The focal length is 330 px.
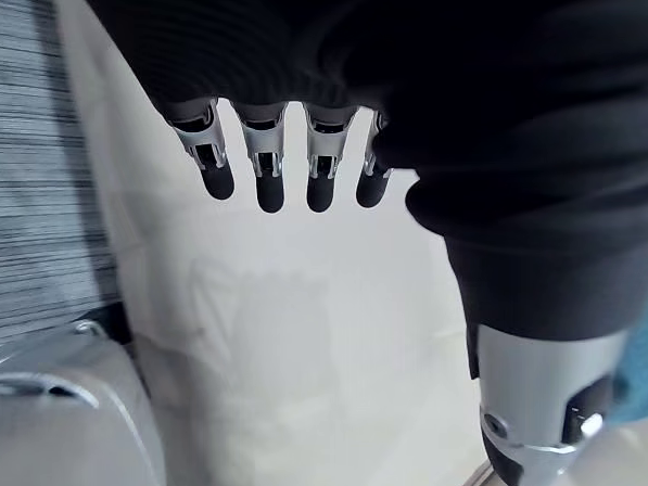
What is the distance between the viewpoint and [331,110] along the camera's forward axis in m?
0.10

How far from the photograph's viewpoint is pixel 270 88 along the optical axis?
3.59 inches

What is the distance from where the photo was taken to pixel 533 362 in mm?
81

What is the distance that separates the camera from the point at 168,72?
85 mm

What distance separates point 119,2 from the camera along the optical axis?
6.7cm

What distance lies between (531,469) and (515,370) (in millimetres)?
44

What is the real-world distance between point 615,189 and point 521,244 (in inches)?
0.69

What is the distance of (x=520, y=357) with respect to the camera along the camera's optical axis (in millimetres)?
81

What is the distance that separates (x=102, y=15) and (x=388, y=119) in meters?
0.07

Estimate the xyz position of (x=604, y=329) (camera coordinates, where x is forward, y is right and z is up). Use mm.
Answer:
(77, 68, -21)

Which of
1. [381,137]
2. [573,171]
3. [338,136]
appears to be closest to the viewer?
[573,171]

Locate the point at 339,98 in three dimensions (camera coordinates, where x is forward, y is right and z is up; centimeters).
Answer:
(8.7, 0.4, 3.8)

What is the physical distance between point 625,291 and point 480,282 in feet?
0.09

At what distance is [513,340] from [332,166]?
0.11 metres

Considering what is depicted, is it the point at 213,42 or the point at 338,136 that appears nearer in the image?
the point at 213,42

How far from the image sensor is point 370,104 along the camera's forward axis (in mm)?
78

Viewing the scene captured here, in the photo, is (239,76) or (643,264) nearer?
(643,264)

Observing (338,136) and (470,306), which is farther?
(338,136)

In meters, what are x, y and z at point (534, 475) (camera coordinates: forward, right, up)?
(0.101, 0.067, -0.074)

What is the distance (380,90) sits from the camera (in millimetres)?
72

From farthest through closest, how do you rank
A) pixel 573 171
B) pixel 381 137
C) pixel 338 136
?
pixel 338 136
pixel 381 137
pixel 573 171

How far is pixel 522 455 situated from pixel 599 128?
0.319ft

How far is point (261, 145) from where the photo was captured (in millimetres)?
140
